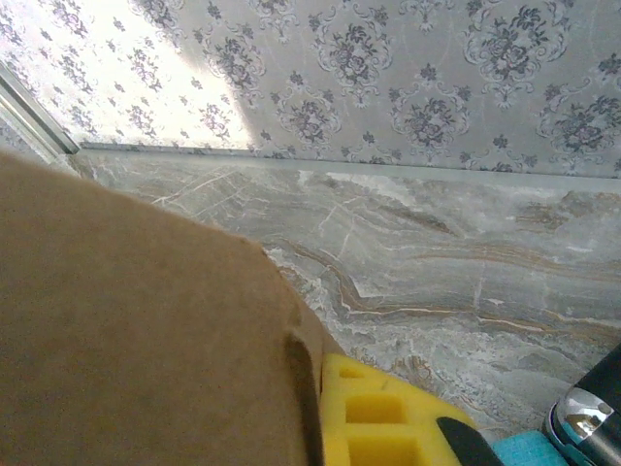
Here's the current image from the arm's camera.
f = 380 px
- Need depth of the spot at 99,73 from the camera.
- 16.9 in
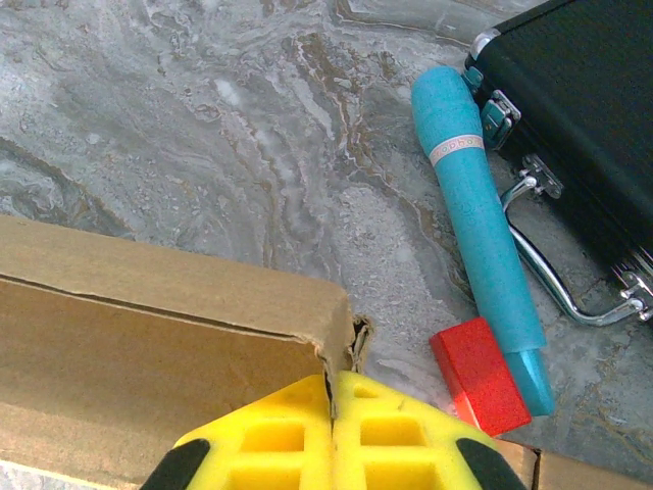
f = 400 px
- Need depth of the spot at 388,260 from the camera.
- 10.9 in
